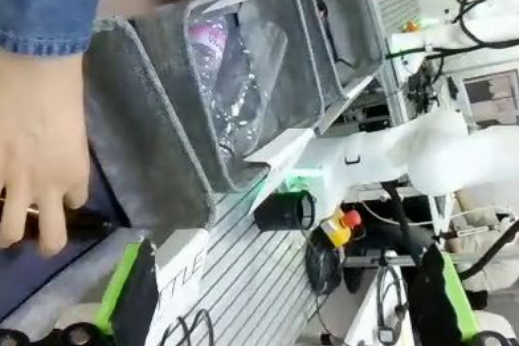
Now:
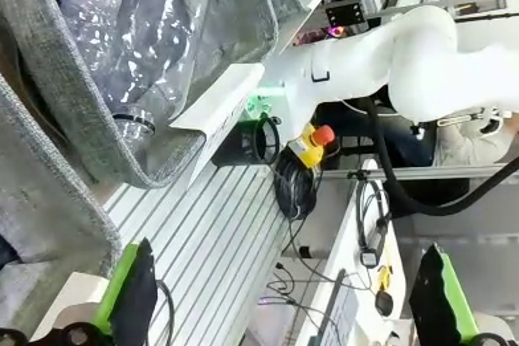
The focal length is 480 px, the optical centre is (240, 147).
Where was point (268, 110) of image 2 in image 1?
[306, 188]
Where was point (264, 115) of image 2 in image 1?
[303, 191]
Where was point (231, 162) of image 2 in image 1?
[273, 227]
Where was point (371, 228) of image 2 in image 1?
[389, 312]
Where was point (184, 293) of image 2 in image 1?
[226, 327]
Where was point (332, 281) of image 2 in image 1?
out of view
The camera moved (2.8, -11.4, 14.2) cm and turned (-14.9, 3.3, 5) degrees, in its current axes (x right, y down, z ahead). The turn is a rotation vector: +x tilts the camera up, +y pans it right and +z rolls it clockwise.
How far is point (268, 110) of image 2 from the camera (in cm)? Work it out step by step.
Match in image 1: (306, 188)
Lens distortion: small
Corrected for the turn = (306, 188) rotated by (14.9, -3.3, -5) degrees = (276, 58)
Shift in y = 58 − 110 = -52 px
Pixels from centre = 58 − 147 = -89 px
Depth = (focal length × move down − pixels from centre × move ahead) ÷ shift = (480 × (-11.4) − (-89) × 14.2) ÷ (-52) = (-5472 − (-1263.8)) ÷ (-52) = -4208.2 ÷ (-52) = 80.9 cm
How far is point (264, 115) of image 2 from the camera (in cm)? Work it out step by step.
Match in image 1: (303, 191)
Lens distortion: small
Corrected for the turn = (303, 191) rotated by (14.9, -3.3, -5) degrees = (274, 61)
Shift in y = 61 − 115 = -54 px
Pixels from centre = 61 − 147 = -86 px
Depth = (focal length × move down − pixels from centre × move ahead) ÷ shift = (480 × (-11.4) − (-86) × 14.2) ÷ (-54) = (-5472 − (-1221.2)) ÷ (-54) = -4250.8 ÷ (-54) = 78.7 cm
